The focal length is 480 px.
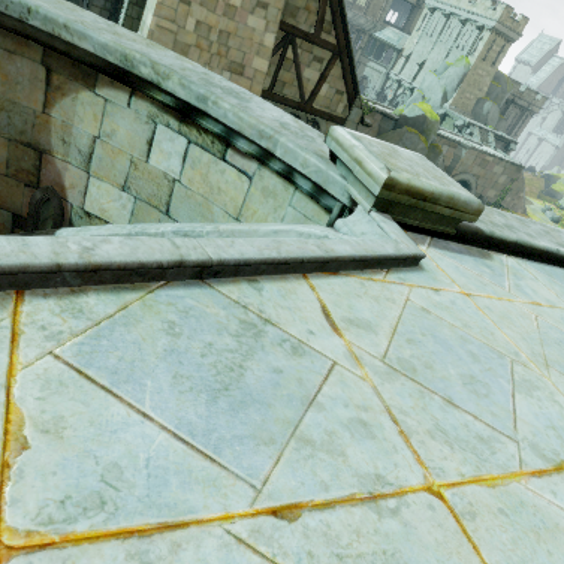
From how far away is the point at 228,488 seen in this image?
48.6 inches

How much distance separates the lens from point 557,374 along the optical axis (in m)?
2.58

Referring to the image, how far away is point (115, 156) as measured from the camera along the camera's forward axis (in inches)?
188

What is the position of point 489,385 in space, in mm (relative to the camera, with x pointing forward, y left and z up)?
(2202, -973, -486)

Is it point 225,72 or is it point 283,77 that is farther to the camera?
point 283,77

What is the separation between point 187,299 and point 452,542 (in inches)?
47.6

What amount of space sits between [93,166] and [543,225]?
185 inches

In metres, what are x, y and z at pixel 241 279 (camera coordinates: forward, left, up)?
(2.12, 0.18, 0.01)

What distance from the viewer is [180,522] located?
111 centimetres

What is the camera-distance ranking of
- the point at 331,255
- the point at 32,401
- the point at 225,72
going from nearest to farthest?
1. the point at 32,401
2. the point at 331,255
3. the point at 225,72

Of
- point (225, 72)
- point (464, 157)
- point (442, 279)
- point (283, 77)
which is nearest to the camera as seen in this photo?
point (442, 279)

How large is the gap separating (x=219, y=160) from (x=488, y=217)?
248cm

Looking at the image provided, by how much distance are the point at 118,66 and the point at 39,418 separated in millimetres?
3913

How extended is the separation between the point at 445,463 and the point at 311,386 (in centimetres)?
53

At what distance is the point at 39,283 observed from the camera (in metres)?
1.58

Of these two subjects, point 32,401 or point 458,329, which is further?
point 458,329

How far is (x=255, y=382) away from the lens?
5.28ft

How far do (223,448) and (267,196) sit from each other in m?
3.14

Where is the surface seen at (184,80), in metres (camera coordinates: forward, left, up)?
(4.17, 0.82, 1.70)

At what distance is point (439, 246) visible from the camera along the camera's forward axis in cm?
361

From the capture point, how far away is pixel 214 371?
5.17 ft

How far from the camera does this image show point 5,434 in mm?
1129

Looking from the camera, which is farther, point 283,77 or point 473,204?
point 283,77
